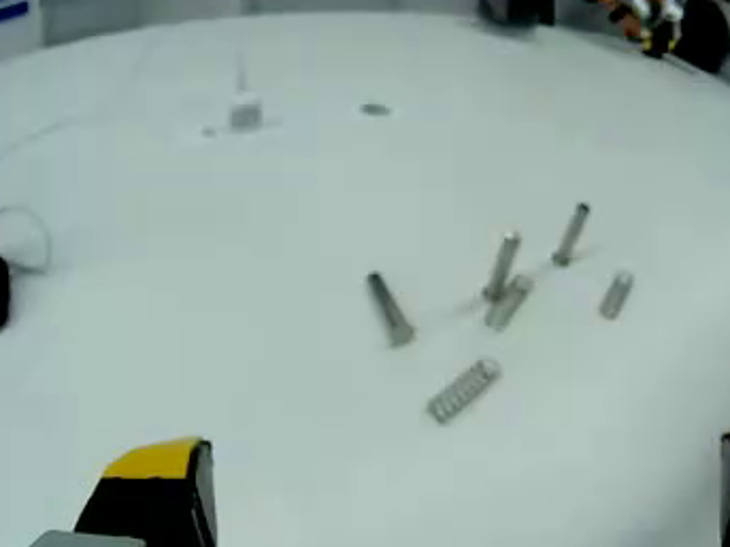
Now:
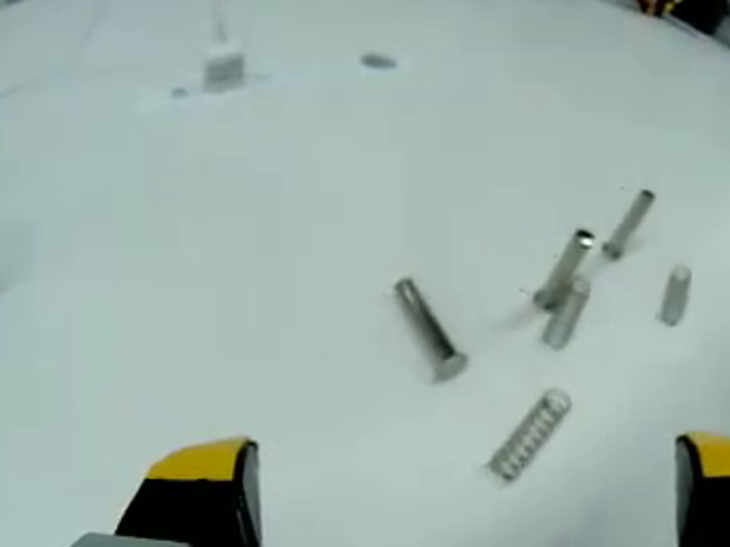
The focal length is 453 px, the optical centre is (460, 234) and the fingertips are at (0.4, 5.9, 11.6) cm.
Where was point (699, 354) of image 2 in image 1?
[637, 342]
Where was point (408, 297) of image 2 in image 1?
[375, 286]
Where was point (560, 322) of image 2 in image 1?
[501, 310]
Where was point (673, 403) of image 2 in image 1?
[604, 379]
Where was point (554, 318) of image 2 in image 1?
[496, 306]
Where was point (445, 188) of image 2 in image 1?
[419, 208]
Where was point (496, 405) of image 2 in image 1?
[438, 367]
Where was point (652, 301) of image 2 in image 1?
[594, 297]
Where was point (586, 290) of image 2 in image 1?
[528, 287]
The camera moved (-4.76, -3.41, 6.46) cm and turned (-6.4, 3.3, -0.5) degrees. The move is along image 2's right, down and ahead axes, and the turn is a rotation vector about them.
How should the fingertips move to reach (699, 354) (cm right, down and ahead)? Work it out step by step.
Match in image 1: (637, 342)
Lens distortion: too large to triangulate
Estimated depth ~ 27.0 cm
Right of the camera ~ 16.3 cm
Down from the camera ~ 8.2 cm
Offset = (right, down, depth) - fingertips = (16.3, 8.2, 27.0) - (0.4, 5.9, 11.6) = (15.9, 2.3, 15.4) cm
Would the fingertips close on that exact spot? no
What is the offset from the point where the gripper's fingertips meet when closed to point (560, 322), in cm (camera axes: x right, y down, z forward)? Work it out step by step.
Match in image 1: (501, 310)
Lens distortion: small
Corrected for the turn = (501, 310) rotated by (6.4, -3.3, 0.5) degrees = (474, 259)
Disparity in x = 474 - 560 = -86 px
Pixels from centre = 474 - 460 = 14 px
Depth = (focal length * move right - pixels from centre * move ahead) / disparity = (453 * (-4.76) - 14 * 6.46) / (-86) = (-2156.28 - 90.44) / (-86) = -2246.72 / (-86) = 26.1 cm
Right of the camera ~ 6.0 cm
Down from the camera ~ 5.2 cm
Offset = (right, down, depth) - fingertips = (6.0, 5.2, 26.1) - (0.4, 5.9, 11.6) = (5.6, -0.7, 14.5) cm
Would the fingertips close on that exact spot? no
